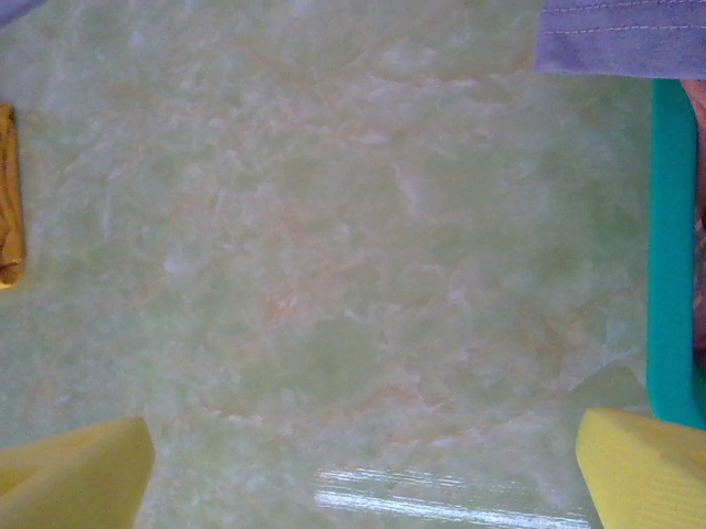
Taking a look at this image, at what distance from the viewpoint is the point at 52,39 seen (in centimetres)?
45.7

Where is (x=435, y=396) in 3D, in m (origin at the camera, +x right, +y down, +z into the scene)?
(0.054, 0.090, 0.295)

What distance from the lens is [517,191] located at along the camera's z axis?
0.272 m

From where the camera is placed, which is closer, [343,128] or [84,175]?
[343,128]

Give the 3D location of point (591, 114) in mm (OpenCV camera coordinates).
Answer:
(141, -91, 255)

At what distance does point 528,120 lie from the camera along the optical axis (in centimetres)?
26.9

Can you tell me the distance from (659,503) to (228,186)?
35.1 centimetres

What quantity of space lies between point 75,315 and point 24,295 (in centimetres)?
9.0

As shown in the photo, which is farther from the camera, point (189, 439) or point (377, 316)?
point (189, 439)

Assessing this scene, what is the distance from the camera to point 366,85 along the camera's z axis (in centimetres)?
31.3

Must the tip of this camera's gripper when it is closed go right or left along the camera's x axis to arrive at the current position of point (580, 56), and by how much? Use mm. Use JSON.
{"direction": "right", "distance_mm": 72}

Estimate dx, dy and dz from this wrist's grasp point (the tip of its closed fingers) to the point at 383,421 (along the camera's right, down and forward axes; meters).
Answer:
(0.018, 0.077, 0.218)

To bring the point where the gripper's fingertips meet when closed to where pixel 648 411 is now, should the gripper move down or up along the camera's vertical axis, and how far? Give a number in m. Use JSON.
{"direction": "down", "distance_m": 0.048}

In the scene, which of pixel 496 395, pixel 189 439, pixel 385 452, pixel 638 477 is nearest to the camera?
pixel 638 477

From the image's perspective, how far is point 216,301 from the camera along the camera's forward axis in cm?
37.1

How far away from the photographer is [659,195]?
0.500ft

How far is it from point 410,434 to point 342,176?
0.634ft

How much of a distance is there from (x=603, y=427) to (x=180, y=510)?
16.53 inches

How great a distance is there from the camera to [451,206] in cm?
28.9

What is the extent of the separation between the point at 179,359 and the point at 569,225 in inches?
13.27

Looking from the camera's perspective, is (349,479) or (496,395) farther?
(349,479)

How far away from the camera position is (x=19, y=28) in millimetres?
481

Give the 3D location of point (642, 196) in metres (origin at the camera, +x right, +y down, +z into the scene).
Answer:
(0.165, -0.040, 0.245)

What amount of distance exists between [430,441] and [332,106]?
0.833 feet

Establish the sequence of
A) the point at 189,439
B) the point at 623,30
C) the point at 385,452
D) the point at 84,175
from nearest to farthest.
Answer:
the point at 623,30 → the point at 385,452 → the point at 189,439 → the point at 84,175

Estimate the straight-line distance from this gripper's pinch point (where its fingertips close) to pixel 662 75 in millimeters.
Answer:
134

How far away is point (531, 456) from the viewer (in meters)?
0.271
